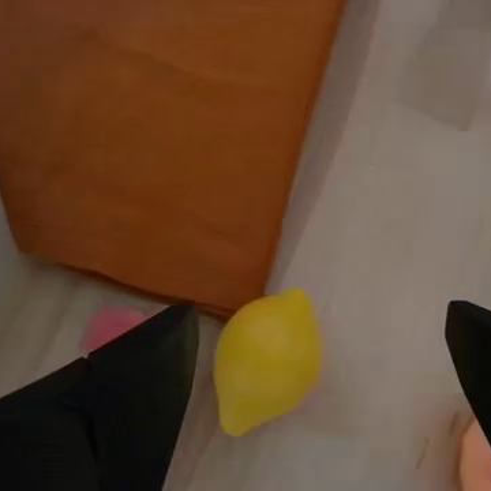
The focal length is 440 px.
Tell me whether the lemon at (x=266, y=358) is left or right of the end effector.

Left

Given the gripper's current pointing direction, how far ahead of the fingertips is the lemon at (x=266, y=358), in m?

0.047 meters

